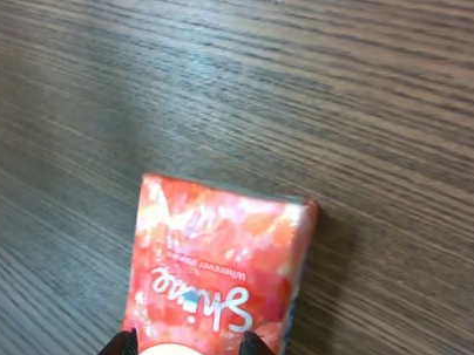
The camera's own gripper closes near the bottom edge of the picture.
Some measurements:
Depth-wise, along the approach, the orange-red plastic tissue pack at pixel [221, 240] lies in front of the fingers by 0.022 m.
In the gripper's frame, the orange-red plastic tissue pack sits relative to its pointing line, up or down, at 0.019 m up.
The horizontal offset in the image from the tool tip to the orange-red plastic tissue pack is 0.009 m to the right.
